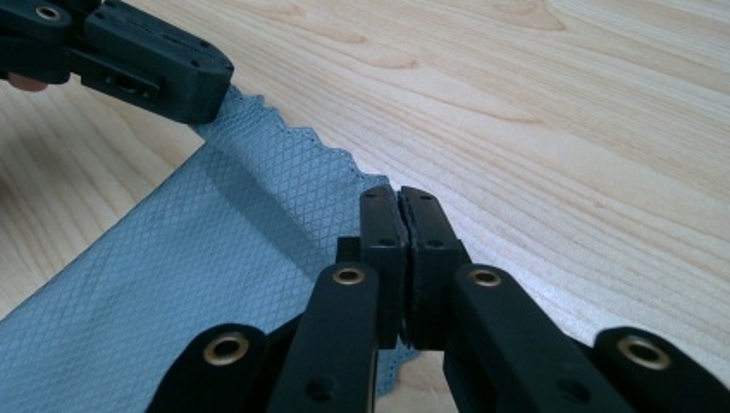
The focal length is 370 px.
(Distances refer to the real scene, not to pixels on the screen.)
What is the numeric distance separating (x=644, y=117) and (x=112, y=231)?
0.22m

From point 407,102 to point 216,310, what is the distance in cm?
11.8

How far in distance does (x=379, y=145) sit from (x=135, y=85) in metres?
0.09

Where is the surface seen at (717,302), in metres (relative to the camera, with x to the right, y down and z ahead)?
(0.112, 0.030, 0.118)

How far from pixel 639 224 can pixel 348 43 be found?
0.508ft

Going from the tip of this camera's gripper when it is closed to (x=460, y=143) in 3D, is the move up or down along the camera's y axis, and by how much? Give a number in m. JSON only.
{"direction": "up", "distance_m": 0.035}

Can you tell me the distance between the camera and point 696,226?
130 millimetres

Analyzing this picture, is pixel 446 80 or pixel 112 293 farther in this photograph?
pixel 446 80

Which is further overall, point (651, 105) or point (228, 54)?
point (228, 54)

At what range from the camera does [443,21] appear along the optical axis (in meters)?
0.20

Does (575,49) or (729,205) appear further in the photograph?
(575,49)

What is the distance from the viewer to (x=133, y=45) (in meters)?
0.11

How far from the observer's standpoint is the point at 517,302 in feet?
0.21

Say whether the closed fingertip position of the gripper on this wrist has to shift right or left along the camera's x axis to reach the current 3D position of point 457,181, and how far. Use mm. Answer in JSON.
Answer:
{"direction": "right", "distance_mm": 28}

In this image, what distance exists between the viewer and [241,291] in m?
0.12

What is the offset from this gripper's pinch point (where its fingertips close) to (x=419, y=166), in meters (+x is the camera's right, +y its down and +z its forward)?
(0.014, -0.025, 0.042)

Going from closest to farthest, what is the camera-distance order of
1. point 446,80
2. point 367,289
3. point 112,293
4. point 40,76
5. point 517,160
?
point 367,289 < point 40,76 < point 112,293 < point 517,160 < point 446,80

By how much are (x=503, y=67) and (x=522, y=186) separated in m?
0.07

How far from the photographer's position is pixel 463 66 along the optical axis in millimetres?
180

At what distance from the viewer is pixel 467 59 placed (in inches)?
7.15

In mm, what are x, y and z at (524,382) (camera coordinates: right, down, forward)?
(21, 23, 48)

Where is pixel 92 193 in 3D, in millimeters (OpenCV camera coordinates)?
(-121, -6, 165)

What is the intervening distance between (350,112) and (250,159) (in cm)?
6.8

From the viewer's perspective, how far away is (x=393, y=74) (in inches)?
7.16

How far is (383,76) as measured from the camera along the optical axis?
0.597ft

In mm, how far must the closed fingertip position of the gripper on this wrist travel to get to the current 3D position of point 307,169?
33

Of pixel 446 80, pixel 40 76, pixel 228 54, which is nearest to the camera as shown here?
pixel 40 76
